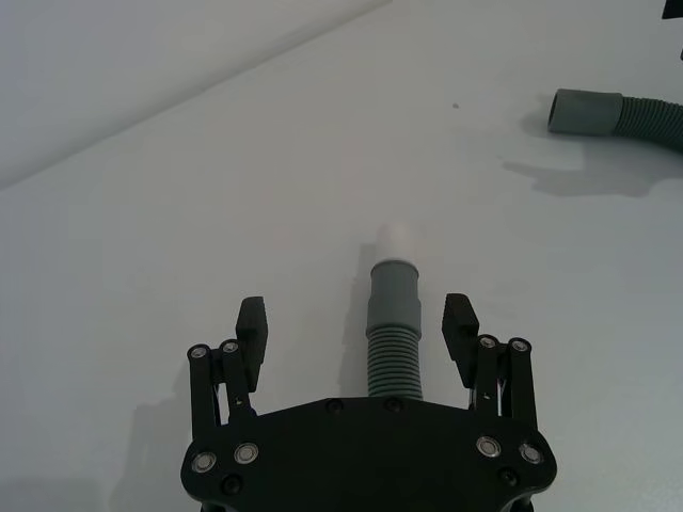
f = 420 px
> Do you think pixel x=670, y=291 or pixel x=311, y=435 is closer to the camera?
pixel x=311, y=435
> Estimate depth: pixel x=212, y=437. In centimetres, please.
roughly 11.0 centimetres
> Depth of pixel x=362, y=225 from the viewer? In centimetres, please.
roughly 27.9 centimetres
> Distance of pixel x=291, y=458 from the lens? In centimetres, please.
roughly 10.3 centimetres
> I want to know how far pixel x=407, y=452 is from the camera. In centimetres, please.
roughly 10.4 centimetres
